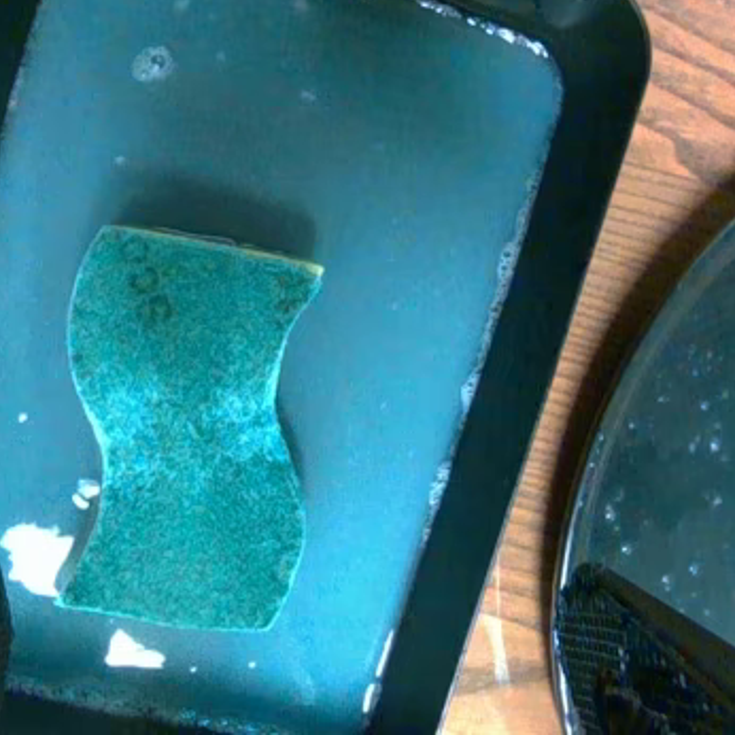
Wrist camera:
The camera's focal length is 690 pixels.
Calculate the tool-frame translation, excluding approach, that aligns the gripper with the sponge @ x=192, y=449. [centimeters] In the end effector's frame, pointing the fingers straight at the sponge @ x=192, y=449 calls for a shift of 2.6 centimeters left and 4.2 centimeters down.
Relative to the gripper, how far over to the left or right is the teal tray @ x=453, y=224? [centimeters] Taken left-right from the claw, the teal tray @ x=453, y=224 is located 5.8 centimeters right.
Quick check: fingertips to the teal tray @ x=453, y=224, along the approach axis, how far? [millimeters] Depth-wise, along the approach, the teal tray @ x=453, y=224 lies in front of the fingers by 160 millimeters.
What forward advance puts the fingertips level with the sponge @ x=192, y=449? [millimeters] Along the tool axis, the sponge @ x=192, y=449 sits beyond the tool tip by 98 millimeters.
